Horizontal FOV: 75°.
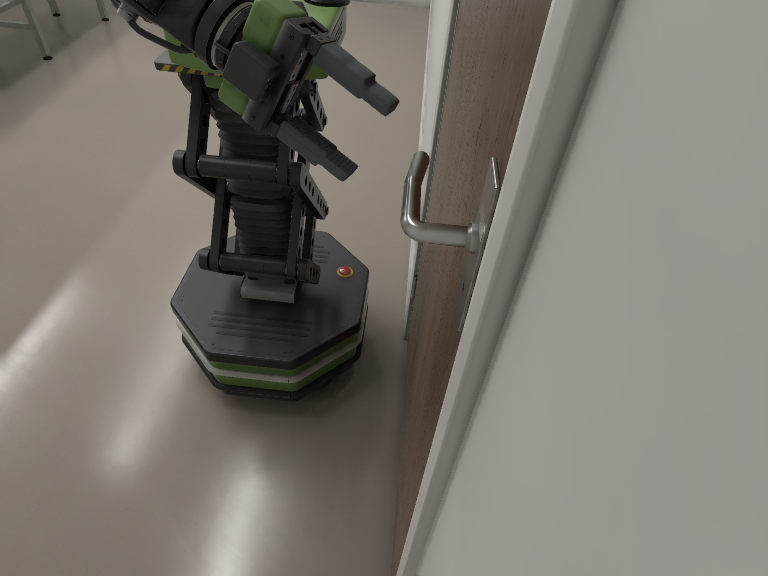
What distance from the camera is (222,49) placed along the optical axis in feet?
1.332

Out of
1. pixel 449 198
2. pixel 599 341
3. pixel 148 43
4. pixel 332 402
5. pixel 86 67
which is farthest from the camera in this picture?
pixel 148 43

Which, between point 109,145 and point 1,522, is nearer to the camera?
point 1,522

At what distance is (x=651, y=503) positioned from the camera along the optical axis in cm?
11.2

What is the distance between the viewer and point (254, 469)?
4.240ft

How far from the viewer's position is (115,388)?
1.433 metres

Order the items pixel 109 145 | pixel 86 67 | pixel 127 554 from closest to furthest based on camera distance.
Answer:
1. pixel 127 554
2. pixel 109 145
3. pixel 86 67

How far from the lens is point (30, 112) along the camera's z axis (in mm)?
2501

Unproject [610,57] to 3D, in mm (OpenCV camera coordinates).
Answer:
(75, -76, 165)

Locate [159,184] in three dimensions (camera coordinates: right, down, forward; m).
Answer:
(-0.958, -0.442, 2.142)

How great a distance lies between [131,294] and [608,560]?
1806mm

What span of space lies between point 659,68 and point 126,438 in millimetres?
1488

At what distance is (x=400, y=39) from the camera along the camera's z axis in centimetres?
355.1

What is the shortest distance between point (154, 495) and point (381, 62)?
285.9cm

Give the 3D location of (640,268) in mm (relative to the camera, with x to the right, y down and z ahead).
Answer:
(66, -5, 129)

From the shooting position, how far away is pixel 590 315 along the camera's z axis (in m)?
0.158

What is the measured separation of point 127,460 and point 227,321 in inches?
17.07

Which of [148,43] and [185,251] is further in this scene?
[148,43]

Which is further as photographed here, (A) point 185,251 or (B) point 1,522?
(A) point 185,251

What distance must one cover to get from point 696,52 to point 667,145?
21 millimetres

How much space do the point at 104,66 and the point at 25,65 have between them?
42.5 cm

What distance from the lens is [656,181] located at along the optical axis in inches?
4.96

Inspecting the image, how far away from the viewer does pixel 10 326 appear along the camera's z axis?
1.564 metres
